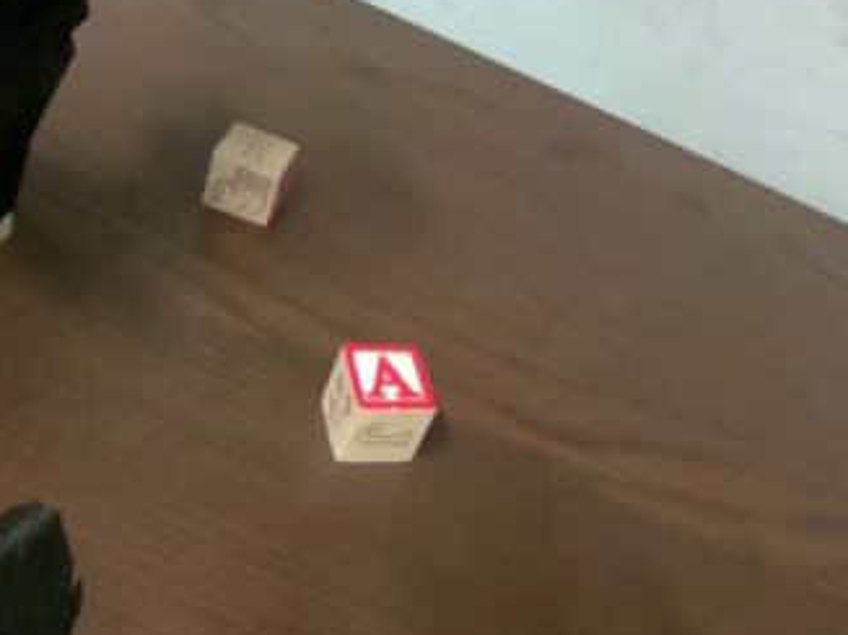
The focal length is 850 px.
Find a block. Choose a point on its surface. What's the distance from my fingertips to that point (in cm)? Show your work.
Where the fingertips would meet: pixel (464, 569), depth ≈ 9.5 cm
Block: pixel (379, 390), depth ≈ 28.8 cm
Ahead = object depth - fingertip depth = 28.8 - 9.5 = 19.3 cm
Right of the fingertips ≈ -2.9 cm
Down from the fingertips ≈ 0.9 cm
Distance = √(ahead² + right² + down²) = √(19.3² + (-2.9)² + 0.9²) = 19.5 cm
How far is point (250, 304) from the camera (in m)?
0.34
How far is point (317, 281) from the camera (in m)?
0.36
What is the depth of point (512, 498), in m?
0.31
